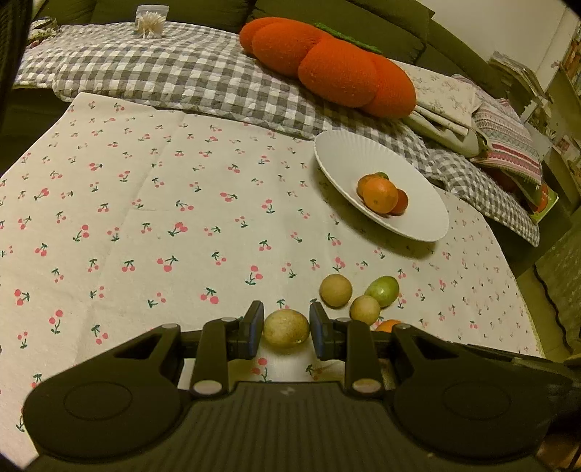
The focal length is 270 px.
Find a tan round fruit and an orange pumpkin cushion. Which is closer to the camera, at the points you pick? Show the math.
Tan round fruit: at (285, 328), depth: about 15.0 cm
Orange pumpkin cushion: at (326, 65), depth: about 33.1 cm
Comparison: 15.0 < 33.1
Closer: tan round fruit
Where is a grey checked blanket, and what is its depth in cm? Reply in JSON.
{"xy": [181, 73], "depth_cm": 31.8}
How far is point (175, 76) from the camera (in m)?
0.315
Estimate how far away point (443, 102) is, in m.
0.548
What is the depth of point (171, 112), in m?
0.327
